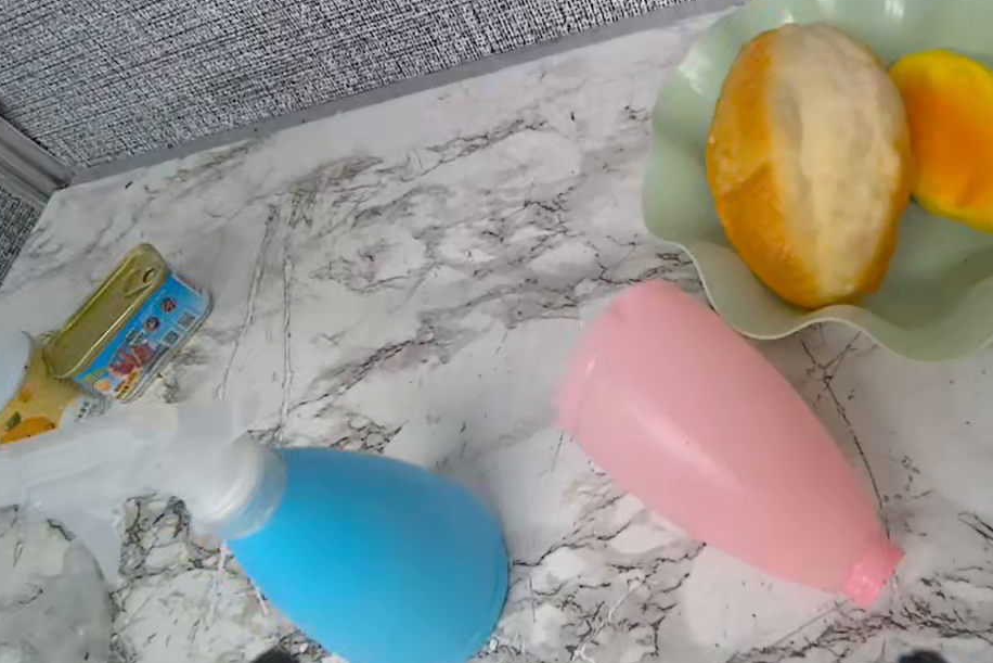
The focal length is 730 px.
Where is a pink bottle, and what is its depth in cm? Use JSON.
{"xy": [690, 420], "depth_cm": 28.5}
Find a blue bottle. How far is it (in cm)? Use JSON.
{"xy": [372, 556], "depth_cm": 28.7}
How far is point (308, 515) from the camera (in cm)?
27.1
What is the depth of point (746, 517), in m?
0.280
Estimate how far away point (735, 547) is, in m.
0.291
